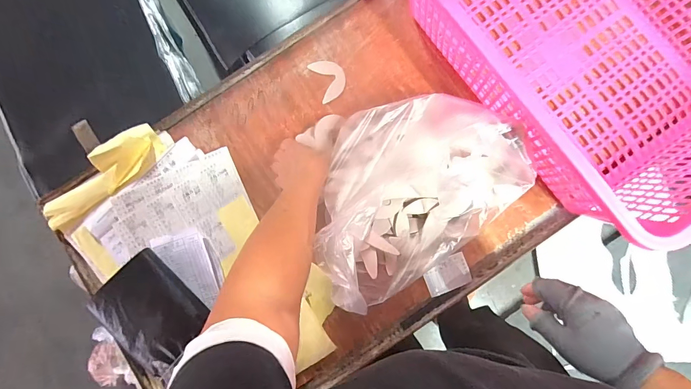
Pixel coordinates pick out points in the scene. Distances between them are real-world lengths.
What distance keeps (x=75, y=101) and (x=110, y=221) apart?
733mm

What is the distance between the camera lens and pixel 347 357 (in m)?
0.552

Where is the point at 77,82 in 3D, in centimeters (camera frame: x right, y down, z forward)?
(-79.2, -33.0, 104.4)

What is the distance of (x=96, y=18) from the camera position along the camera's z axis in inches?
43.46

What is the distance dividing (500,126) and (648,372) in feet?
0.943

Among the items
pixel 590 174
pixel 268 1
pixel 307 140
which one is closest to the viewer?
pixel 590 174

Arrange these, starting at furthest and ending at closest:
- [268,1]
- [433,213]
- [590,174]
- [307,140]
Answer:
[268,1] > [307,140] > [433,213] > [590,174]

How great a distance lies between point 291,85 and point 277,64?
1.69 inches

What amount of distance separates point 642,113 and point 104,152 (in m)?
0.842

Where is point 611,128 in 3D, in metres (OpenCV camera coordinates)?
(0.415, -0.103, 0.550)

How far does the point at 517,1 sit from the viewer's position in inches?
22.64

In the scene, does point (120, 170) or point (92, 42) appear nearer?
point (120, 170)

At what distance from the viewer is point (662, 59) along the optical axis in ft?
1.836

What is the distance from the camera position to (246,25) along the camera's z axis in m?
1.046

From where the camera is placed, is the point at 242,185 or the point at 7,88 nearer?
the point at 242,185

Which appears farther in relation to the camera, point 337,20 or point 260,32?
point 260,32

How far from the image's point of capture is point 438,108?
0.472m

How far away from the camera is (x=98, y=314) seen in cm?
51.8

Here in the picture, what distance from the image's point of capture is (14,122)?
112.2cm

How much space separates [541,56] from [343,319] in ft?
1.709

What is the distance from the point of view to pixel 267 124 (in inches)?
23.04

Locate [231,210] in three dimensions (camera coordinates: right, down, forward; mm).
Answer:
(-176, 25, 546)

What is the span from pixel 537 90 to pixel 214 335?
0.576 meters
